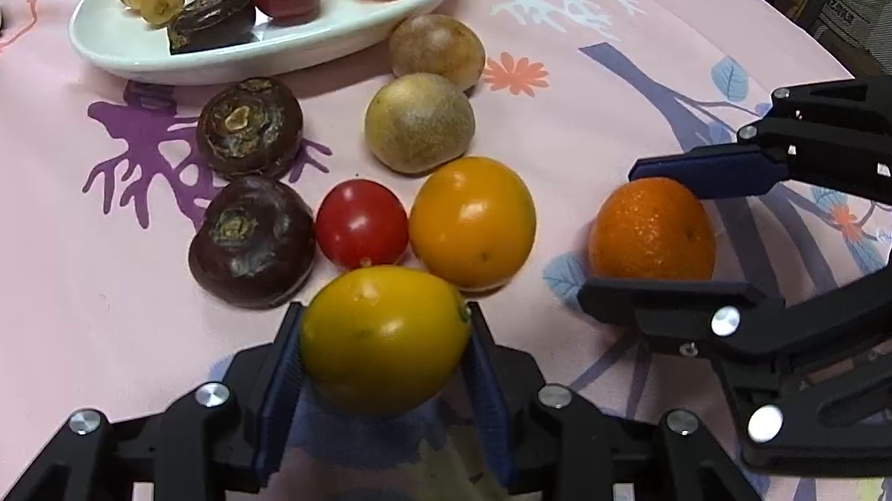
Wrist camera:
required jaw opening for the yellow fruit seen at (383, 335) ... 0.04 m.
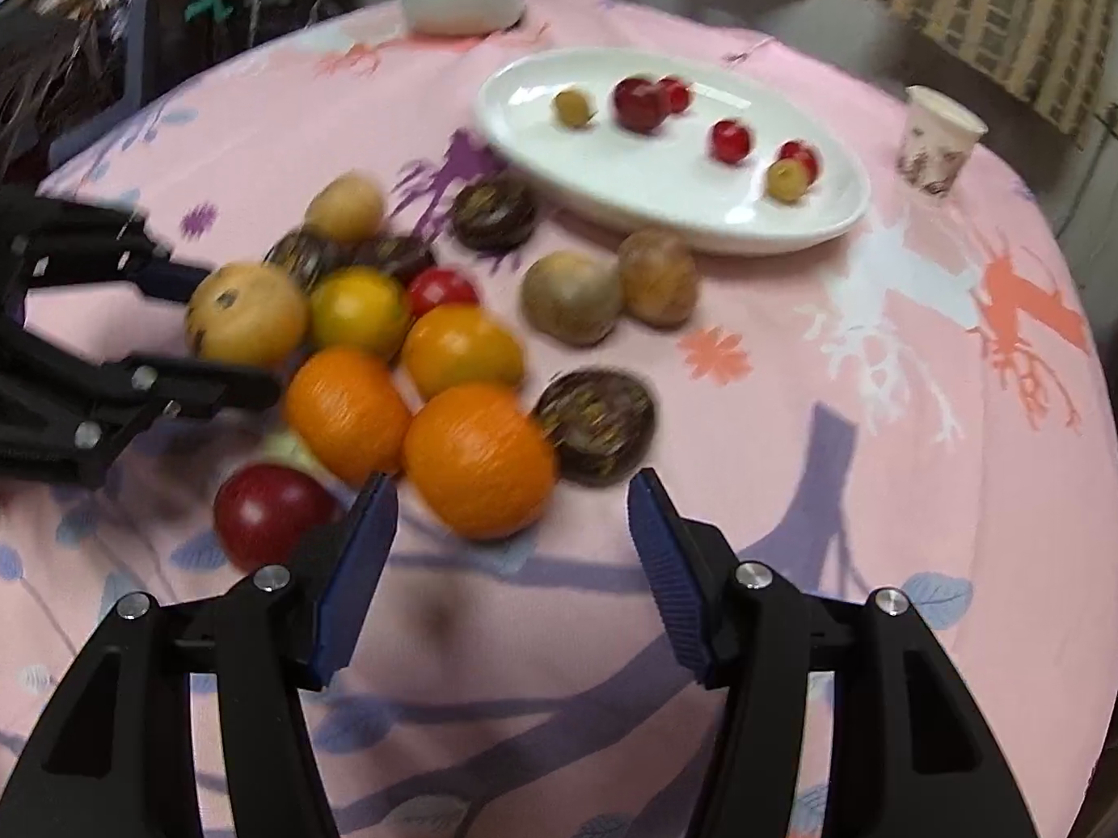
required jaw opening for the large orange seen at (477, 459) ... 0.04 m.
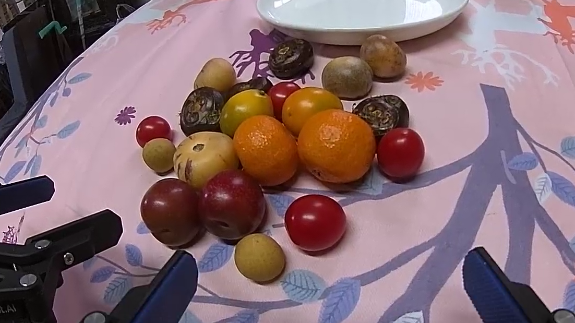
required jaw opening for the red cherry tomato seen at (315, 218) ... 0.03 m.
